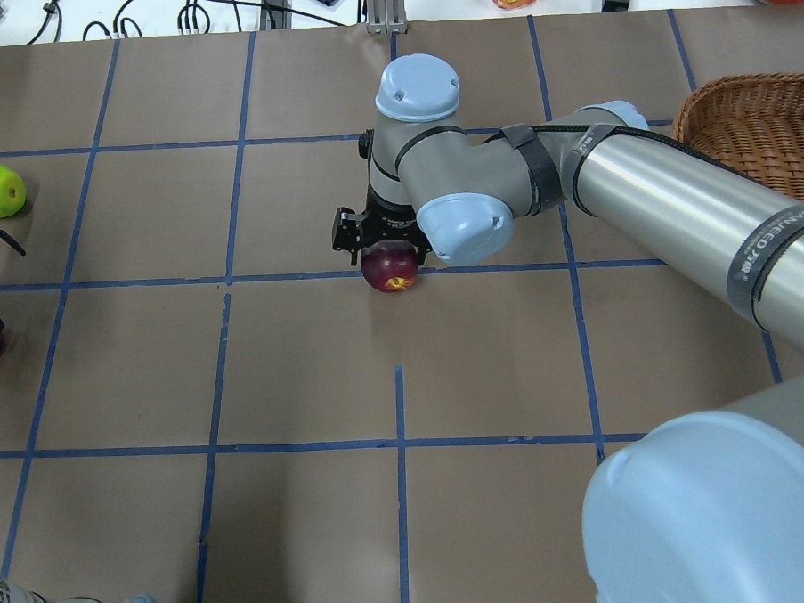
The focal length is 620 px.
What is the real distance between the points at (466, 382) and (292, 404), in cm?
22.9
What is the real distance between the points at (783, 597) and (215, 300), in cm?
78.8
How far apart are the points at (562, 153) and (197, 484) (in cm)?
58.3
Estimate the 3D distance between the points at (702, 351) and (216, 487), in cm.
64.6
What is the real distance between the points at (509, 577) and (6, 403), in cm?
68.5
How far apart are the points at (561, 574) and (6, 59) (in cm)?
119.9
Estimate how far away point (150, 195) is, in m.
0.959
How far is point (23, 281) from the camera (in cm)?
90.9
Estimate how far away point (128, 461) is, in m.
0.797
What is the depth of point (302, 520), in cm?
75.2
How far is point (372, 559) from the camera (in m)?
0.727
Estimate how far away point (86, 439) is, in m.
0.806
